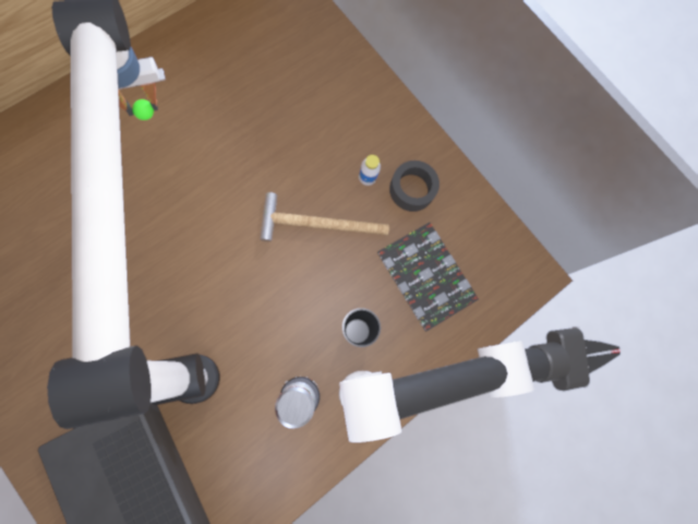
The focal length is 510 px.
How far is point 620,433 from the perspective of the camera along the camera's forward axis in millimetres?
1906

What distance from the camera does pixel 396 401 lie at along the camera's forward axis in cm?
69.2

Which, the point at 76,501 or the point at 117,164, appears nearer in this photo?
the point at 117,164

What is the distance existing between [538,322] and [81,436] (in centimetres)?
160.0

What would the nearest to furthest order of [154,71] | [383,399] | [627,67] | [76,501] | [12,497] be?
[383,399], [154,71], [76,501], [12,497], [627,67]

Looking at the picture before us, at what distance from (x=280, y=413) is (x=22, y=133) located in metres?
0.966

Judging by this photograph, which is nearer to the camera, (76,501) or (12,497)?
(76,501)

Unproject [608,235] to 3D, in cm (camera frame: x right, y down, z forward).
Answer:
(58.8, -6.1, 114.8)

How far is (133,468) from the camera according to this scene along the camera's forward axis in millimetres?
1019

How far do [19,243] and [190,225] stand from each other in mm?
369

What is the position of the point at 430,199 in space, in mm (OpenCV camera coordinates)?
(188, -145, 1167)

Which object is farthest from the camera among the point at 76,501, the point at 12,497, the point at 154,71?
the point at 12,497

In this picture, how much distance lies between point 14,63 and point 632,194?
52.27 inches

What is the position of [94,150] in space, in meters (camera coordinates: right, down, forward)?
(-0.331, -0.145, 0.657)

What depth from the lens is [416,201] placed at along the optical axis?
1.163 m

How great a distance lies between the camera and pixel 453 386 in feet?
2.433

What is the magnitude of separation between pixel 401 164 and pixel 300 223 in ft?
0.899

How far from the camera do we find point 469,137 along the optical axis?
1.363 m

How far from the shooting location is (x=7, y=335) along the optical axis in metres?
1.067

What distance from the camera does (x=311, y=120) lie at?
1238mm

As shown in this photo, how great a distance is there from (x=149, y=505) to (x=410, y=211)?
0.838m

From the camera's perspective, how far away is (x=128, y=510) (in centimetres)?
100.3
